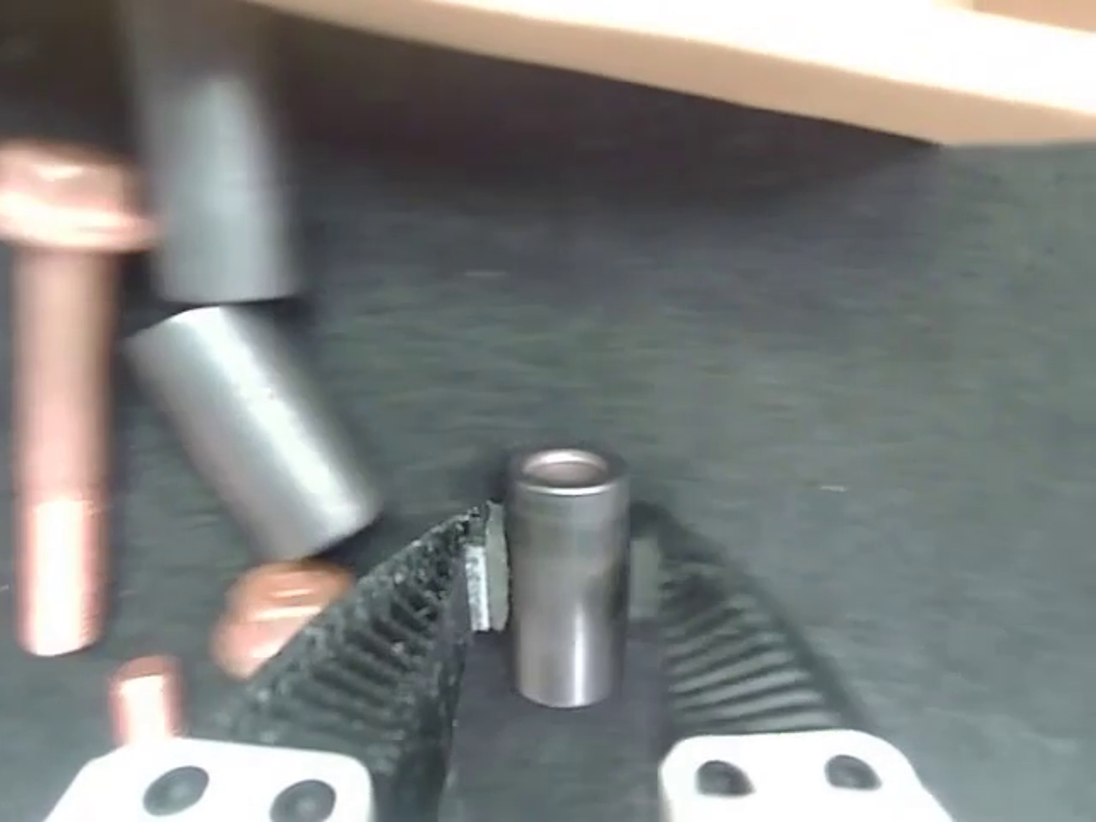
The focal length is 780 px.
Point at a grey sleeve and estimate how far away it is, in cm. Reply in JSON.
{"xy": [565, 574], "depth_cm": 10.7}
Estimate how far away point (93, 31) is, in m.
0.101
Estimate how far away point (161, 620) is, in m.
0.127
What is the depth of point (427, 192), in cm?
10.8
